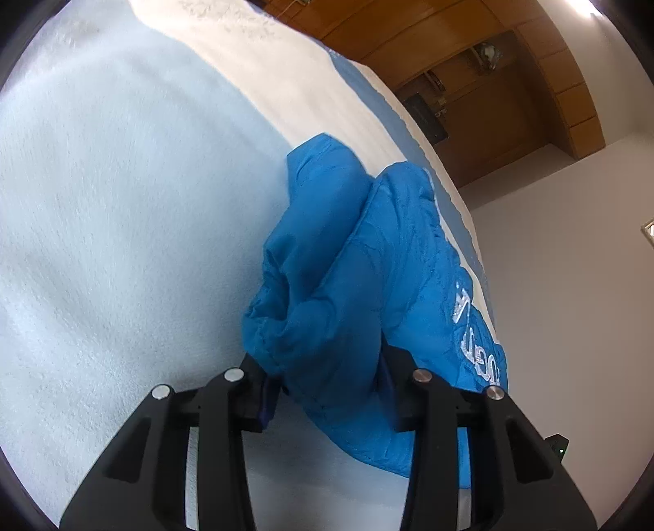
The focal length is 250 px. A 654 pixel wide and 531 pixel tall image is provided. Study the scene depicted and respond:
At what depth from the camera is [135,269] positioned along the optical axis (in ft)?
0.269

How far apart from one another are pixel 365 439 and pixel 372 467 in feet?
0.242

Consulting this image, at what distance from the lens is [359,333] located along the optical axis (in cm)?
8.9

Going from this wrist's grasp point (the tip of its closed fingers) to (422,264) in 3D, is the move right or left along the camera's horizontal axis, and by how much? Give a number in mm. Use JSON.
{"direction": "right", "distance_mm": 63}

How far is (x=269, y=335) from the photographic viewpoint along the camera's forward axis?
0.261 ft

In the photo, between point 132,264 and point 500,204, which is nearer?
point 132,264

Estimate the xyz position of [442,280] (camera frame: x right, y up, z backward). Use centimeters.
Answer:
(8.6, -1.0, -17.7)

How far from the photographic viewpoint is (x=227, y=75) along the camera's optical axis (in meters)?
0.161

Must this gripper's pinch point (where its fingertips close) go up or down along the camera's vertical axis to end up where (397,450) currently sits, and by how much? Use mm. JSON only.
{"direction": "down", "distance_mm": 57}

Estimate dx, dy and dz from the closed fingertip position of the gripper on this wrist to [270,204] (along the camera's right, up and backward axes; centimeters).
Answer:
(-3.7, 7.5, -2.2)

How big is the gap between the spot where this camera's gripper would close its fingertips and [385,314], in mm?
34

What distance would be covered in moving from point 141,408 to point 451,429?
0.088 metres

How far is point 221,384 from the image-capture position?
6.8 centimetres

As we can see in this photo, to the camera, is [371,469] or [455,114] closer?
[371,469]

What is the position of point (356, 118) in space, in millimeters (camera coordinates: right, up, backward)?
(42, 237, -345)

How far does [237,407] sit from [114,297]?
2.59 inches

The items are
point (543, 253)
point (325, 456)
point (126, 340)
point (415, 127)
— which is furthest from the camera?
point (543, 253)

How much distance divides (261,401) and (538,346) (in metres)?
1.367

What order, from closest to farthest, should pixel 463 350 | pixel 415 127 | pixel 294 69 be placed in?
pixel 463 350, pixel 294 69, pixel 415 127

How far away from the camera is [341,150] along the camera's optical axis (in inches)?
5.99

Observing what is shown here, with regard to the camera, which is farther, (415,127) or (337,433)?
(415,127)

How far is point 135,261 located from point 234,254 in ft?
0.170

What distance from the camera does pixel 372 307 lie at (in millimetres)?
98

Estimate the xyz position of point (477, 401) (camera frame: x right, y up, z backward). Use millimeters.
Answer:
(49, -44, -64)

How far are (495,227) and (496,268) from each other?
0.454 meters

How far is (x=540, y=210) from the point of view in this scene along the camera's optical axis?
1.380m

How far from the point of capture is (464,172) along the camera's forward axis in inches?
91.29
